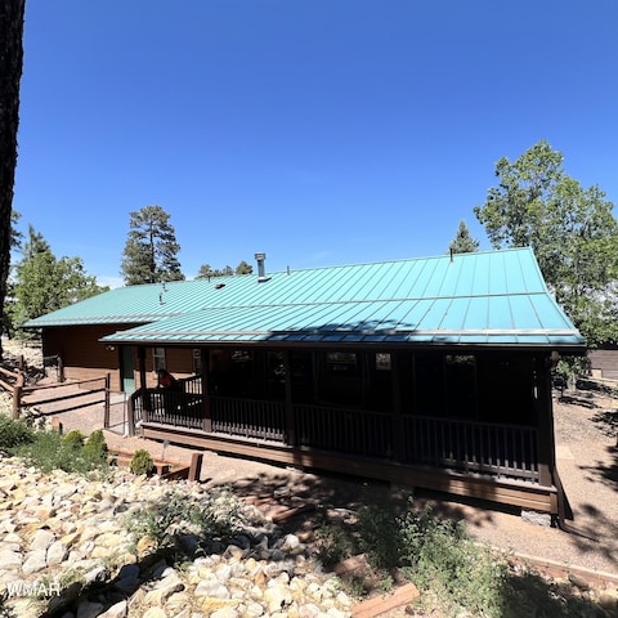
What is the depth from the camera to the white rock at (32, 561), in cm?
385.7
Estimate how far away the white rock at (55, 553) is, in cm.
398.8
